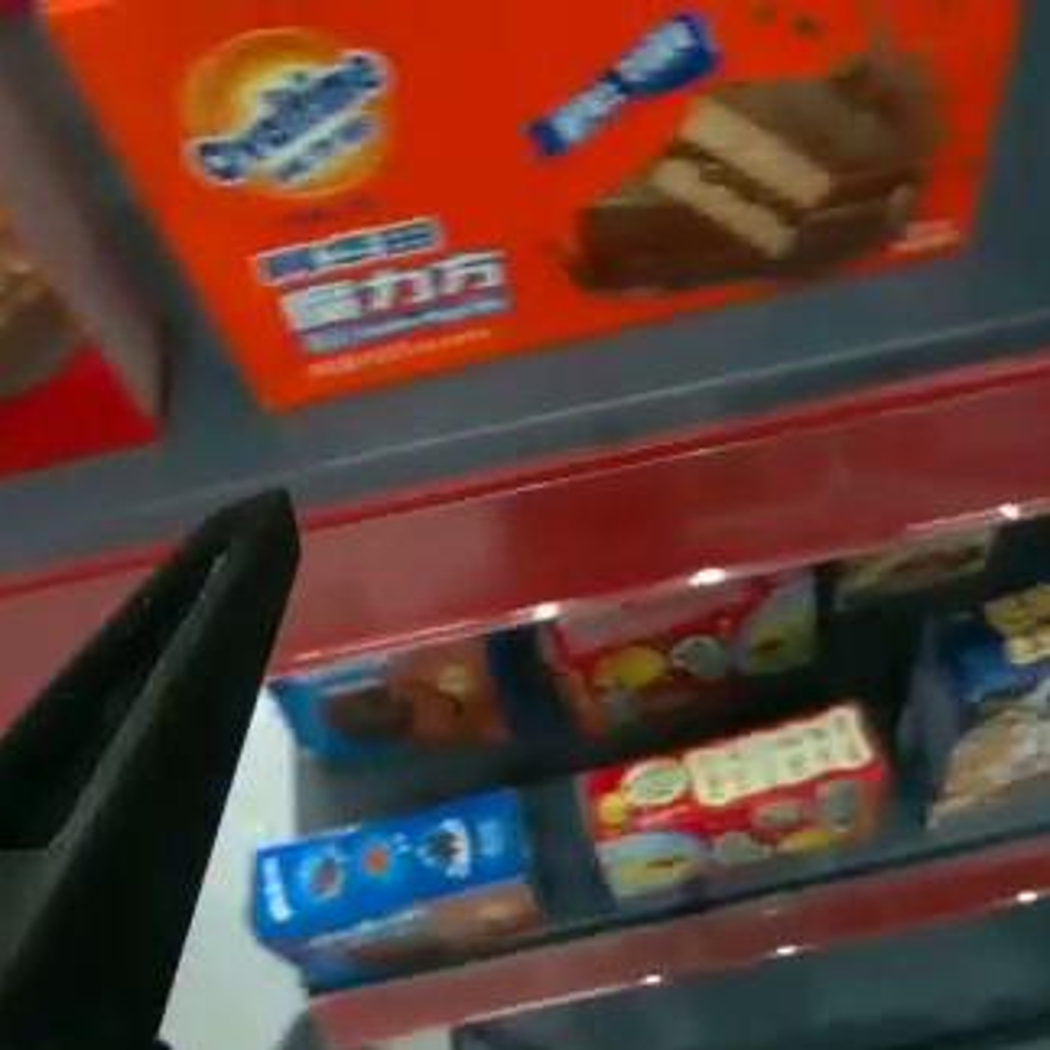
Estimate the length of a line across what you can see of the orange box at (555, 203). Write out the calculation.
Real size ≈ 17.5 cm
Endpoints: (144, 203), (970, 203)
Size in pixels = 970 − 144 = 826 px
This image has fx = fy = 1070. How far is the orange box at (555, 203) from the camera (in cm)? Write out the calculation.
Distance from the camera = focal length × real size ÷ size in pixels = 1070 × 17.5 ÷ 826 = 22.7 cm
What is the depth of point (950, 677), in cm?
48.0
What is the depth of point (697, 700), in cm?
62.3
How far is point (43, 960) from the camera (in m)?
0.07
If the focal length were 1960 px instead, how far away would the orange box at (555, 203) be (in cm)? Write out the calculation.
Distance from the camera = focal length × real size ÷ size in pixels = 1960 × 17.5 ÷ 826 = 41.5 cm
